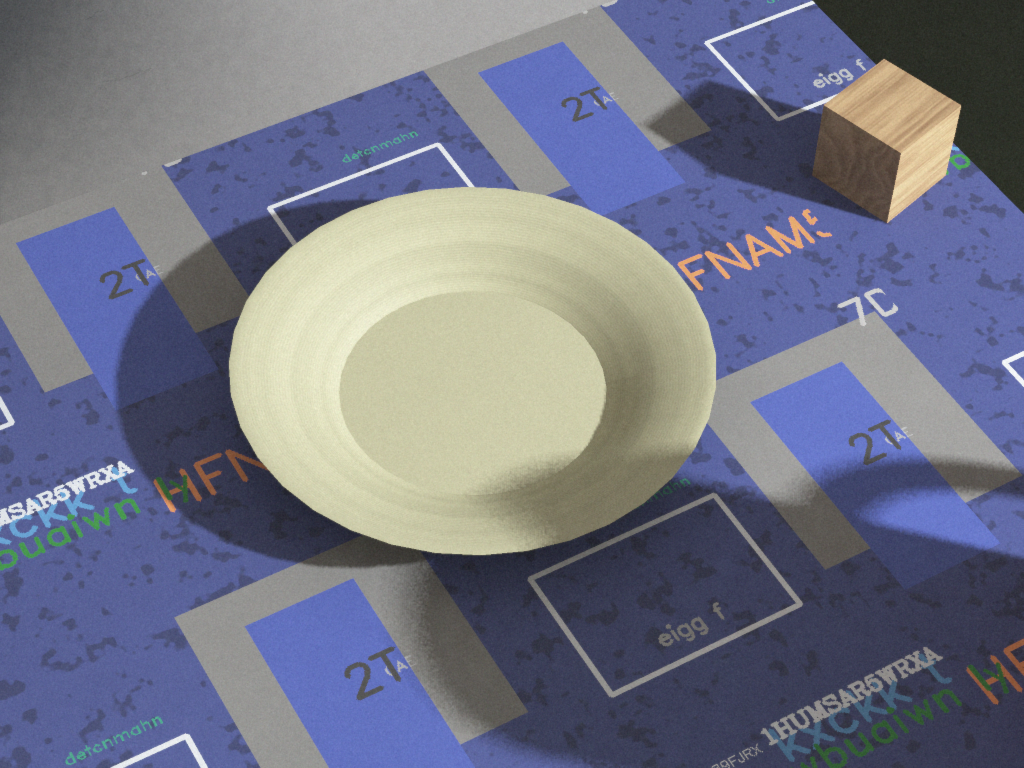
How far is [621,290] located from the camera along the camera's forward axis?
70.0 cm

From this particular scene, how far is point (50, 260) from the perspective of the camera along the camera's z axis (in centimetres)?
72.0

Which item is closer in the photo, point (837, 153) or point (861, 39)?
point (837, 153)

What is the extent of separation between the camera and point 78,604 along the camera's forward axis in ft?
2.088

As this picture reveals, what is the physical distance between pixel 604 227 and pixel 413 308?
0.064 m

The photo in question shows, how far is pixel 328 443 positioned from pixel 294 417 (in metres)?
0.013

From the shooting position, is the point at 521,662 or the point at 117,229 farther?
the point at 117,229

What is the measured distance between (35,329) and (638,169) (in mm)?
199

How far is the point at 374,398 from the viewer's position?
68.1 cm

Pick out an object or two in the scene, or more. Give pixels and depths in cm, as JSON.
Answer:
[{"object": "cube", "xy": [885, 140], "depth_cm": 71.8}]

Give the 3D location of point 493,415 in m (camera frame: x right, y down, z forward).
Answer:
(-0.005, 0.009, 0.678)

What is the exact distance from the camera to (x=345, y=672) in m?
0.624

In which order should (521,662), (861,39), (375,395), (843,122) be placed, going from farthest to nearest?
(861,39), (843,122), (375,395), (521,662)

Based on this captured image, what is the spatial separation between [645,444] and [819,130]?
13.8 centimetres

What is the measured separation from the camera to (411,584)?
25.31 inches

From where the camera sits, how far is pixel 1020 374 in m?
0.697

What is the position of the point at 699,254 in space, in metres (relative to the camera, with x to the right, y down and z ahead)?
(0.059, -0.041, 0.727)

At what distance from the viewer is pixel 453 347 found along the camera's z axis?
2.279 ft
